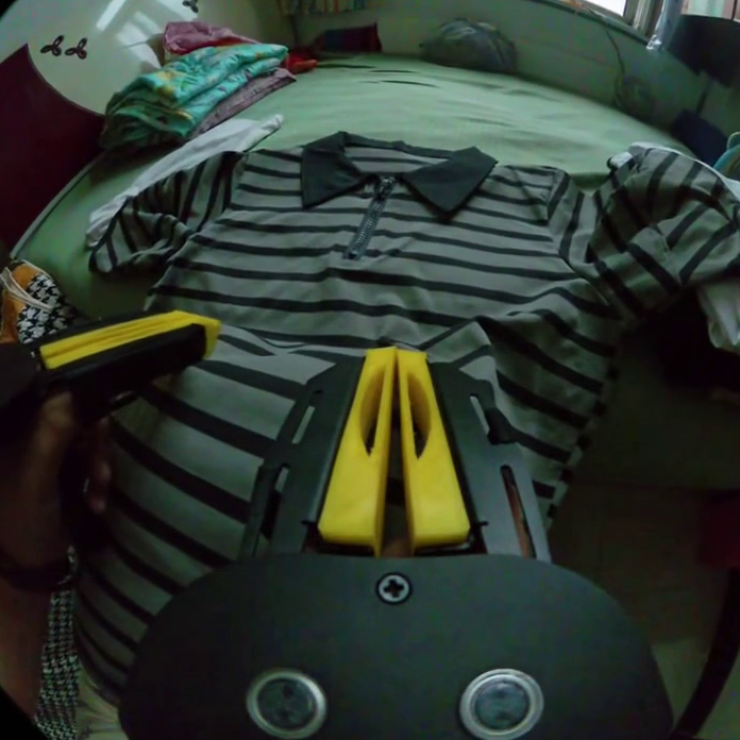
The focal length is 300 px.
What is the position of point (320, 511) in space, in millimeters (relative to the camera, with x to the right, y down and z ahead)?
(-12, 33, 66)

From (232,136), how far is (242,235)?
0.305m

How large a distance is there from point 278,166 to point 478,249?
30.5 cm

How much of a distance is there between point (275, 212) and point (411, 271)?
0.669ft

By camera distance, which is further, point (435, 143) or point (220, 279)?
point (435, 143)

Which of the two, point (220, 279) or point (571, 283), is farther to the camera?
point (220, 279)

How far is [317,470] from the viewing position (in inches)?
2.89

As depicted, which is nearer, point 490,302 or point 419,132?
point 490,302

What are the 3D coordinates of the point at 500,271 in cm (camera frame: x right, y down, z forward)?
(12.3, -9.5, 25.6)

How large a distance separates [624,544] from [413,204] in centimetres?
40.5

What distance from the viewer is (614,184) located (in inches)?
10.52

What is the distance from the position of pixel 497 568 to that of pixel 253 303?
29.8cm

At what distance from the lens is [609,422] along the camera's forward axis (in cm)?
20.1

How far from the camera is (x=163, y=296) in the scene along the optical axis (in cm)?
30.1

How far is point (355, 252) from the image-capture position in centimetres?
28.1

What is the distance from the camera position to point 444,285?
255mm

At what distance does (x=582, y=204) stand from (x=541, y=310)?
243mm

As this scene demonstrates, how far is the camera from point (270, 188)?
351mm

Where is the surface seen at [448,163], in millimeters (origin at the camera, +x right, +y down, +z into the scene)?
(99, -278, 332)

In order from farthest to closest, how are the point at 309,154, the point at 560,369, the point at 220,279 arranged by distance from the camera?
1. the point at 309,154
2. the point at 220,279
3. the point at 560,369

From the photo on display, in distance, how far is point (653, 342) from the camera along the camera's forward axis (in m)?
0.203

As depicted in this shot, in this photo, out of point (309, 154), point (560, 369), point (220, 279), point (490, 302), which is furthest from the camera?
point (309, 154)

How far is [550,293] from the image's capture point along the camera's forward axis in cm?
22.2
